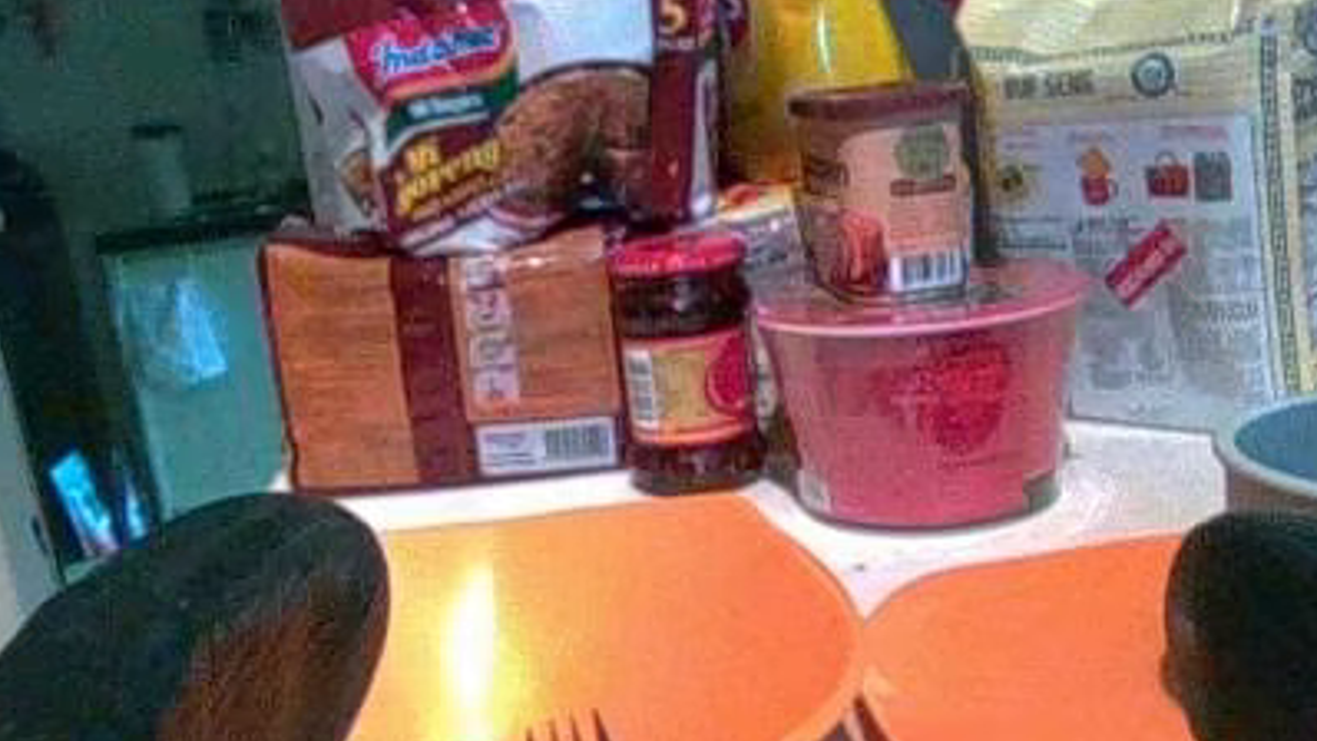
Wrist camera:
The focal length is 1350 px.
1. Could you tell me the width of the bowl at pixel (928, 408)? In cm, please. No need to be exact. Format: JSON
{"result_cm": 10}
